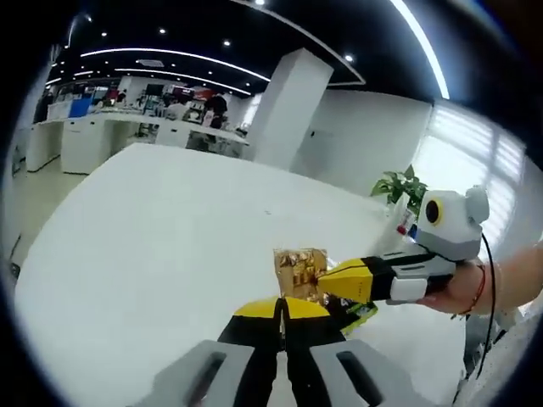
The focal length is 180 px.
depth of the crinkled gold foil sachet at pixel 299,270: 0.136 meters
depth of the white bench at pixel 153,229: 0.224 meters
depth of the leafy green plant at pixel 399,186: 0.859 meters
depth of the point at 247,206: 0.422 meters
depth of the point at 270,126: 2.325 meters
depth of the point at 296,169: 3.486 meters
